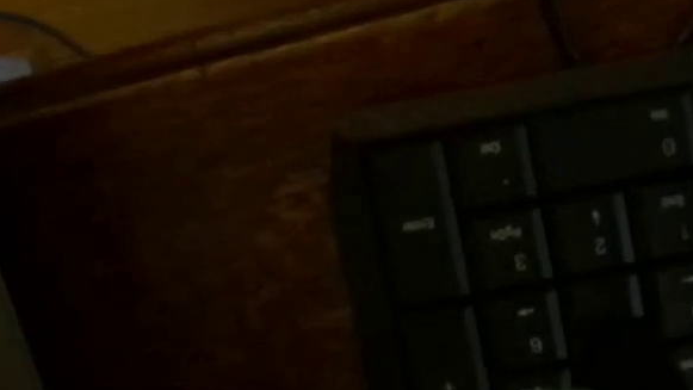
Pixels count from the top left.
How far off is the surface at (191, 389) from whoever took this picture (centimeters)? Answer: 25.1
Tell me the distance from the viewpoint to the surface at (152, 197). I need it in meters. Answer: 0.244
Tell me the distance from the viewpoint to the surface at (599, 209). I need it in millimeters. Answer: 189
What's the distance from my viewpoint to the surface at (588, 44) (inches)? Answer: 8.5
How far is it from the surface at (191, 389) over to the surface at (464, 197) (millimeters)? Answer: 104
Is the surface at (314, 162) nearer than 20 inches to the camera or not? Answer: Yes.
